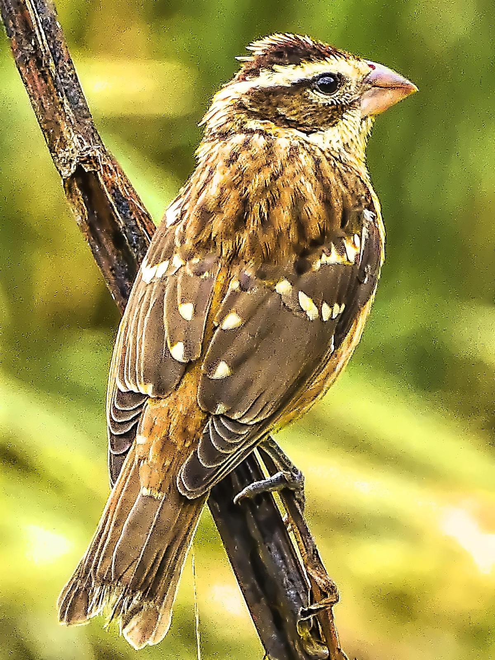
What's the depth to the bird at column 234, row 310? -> around 31.9 centimetres
